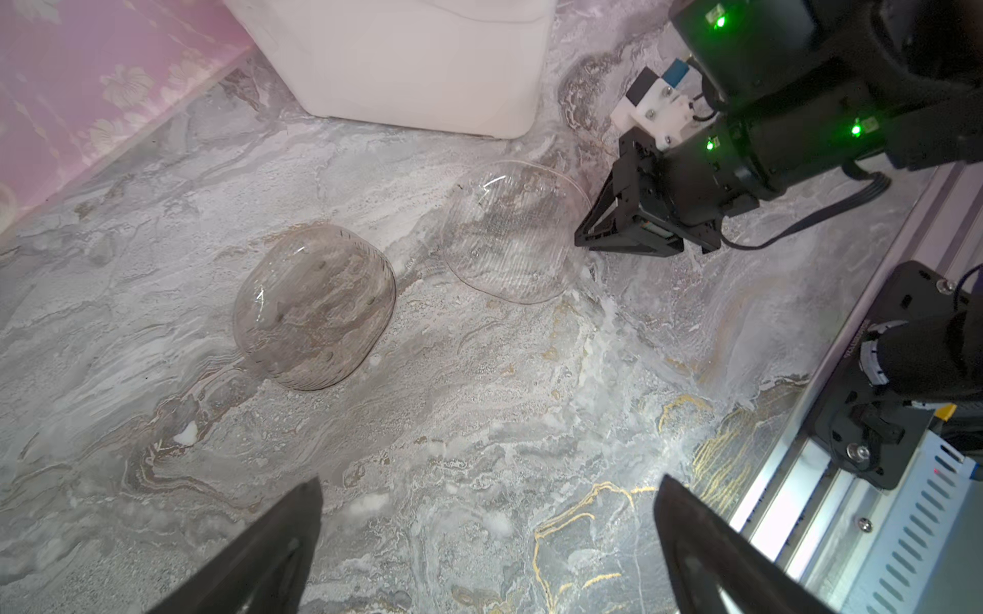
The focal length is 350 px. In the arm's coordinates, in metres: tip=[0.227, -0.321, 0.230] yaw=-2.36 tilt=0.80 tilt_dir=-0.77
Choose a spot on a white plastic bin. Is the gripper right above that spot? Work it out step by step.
White plastic bin: at (438, 65)
Going straight down, the gripper lands at: (489, 451)
Error right in the picture ≈ -0.042 m
Error up in the picture ≈ 0.305 m
Picture right, in the arm's axes = (cos(yaw), sin(yaw)) = (cos(-2.36), sin(-2.36)) = (-0.710, -0.704)
Picture up, in the arm's axes = (-sin(yaw), cos(yaw)) = (0.704, -0.710)
Move = error right × picture right + error up × picture up = -0.042 × (-0.710, -0.704) + 0.305 × (0.704, -0.710) = (0.245, -0.187) m
New position = tip + move = (0.227, -0.321) + (0.245, -0.187) = (0.472, -0.508) m
Length of the move = √(0.245² + (-0.187)²) = 0.308 m
Lined up (within 0.02 m)? 0.308 ≥ 0.02, so no
